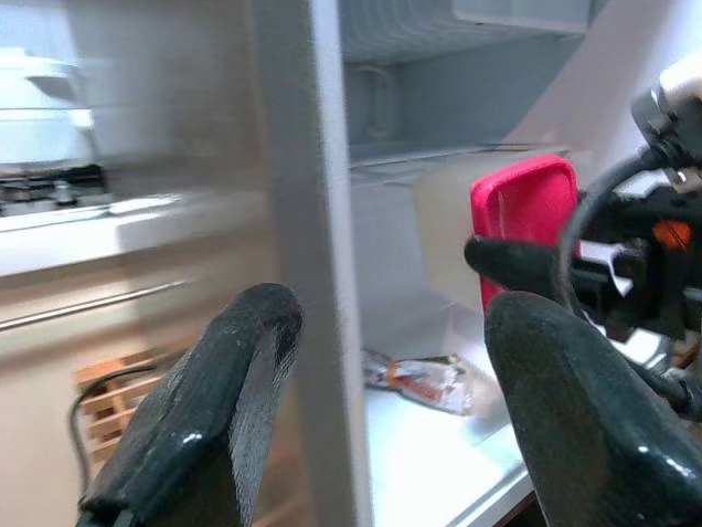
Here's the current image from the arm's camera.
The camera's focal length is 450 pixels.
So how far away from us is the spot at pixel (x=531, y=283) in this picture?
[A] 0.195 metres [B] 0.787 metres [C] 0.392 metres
[A]
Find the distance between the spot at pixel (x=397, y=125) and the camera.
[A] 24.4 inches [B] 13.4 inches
[A]
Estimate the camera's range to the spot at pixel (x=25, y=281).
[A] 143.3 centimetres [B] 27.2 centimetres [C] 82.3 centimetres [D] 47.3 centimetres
[D]
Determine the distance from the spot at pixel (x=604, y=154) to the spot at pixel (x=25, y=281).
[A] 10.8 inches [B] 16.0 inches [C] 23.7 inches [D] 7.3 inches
[C]
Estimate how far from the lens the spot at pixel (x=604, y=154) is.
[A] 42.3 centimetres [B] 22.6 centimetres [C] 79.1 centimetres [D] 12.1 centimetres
[A]
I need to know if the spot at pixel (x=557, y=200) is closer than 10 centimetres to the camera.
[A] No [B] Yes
[A]
